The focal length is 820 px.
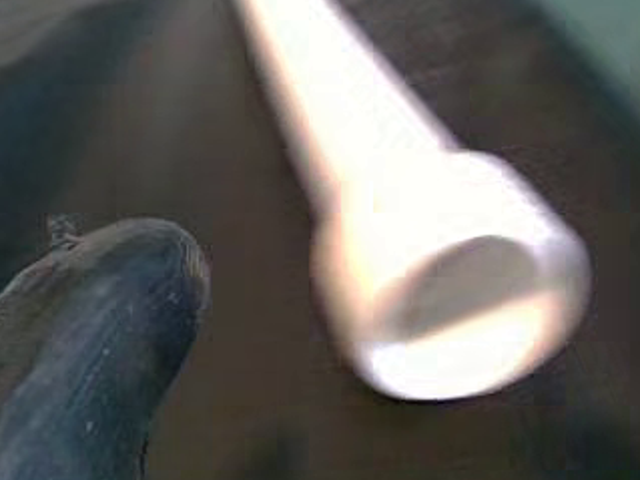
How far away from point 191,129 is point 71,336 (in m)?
0.202

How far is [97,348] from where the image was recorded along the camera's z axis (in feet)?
0.244

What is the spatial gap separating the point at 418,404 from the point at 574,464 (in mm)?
33

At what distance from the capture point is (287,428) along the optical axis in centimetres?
16.7

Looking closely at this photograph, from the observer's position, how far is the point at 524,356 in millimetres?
159

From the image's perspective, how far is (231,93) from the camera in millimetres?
288

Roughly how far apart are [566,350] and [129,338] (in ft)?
0.393

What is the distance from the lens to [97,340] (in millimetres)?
75

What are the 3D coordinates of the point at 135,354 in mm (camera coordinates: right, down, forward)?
(-18, 11, 81)

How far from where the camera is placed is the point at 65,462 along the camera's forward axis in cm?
7.0

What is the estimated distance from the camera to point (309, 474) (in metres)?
0.159

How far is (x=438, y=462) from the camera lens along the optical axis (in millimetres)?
159

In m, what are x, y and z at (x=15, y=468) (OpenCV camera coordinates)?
(-0.023, 0.017, 0.064)

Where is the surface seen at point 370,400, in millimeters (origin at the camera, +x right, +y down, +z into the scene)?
(11, 33, 172)

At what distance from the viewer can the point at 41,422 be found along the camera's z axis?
0.067 m
